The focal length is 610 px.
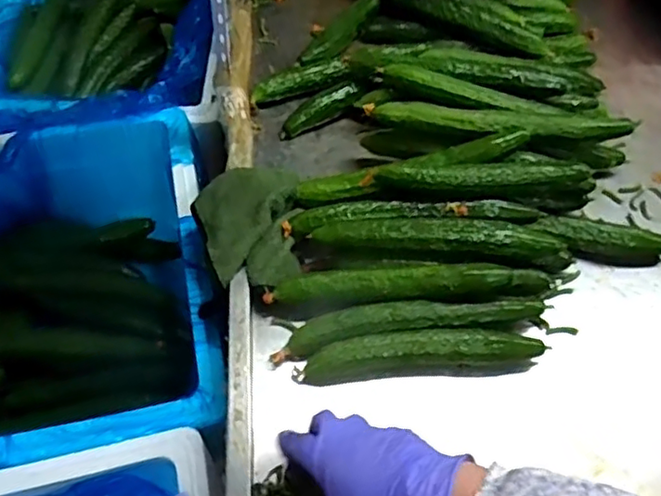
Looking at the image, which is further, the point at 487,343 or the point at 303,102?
the point at 303,102

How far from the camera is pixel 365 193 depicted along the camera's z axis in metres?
0.647

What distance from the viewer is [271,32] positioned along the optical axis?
0.856m

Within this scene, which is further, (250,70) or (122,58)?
(122,58)

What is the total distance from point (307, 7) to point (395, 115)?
1.125 ft

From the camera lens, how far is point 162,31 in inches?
40.46

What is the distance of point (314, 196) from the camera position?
64.9cm

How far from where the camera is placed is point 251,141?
0.718 metres

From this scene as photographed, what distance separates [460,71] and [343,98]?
5.53 inches

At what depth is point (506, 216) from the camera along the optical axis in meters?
0.633

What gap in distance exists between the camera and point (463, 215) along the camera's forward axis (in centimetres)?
62.8

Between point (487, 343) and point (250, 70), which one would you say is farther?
point (250, 70)

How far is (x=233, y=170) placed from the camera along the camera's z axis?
0.655m

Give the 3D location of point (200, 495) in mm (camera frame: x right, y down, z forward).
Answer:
(-119, 228, 563)

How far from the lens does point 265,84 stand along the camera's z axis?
0.753m

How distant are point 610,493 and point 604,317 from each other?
0.287m

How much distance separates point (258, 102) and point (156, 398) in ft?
1.252

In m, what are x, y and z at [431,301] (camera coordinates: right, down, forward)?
(0.095, 0.050, 0.584)

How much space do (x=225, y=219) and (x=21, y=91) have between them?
1.621 ft

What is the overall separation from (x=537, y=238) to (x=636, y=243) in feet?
0.421

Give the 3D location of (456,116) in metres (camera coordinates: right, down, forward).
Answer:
(0.131, -0.137, 0.645)

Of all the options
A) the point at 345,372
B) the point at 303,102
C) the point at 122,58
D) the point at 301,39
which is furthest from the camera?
the point at 122,58

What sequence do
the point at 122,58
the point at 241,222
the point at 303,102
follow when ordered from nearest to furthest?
the point at 241,222 < the point at 303,102 < the point at 122,58
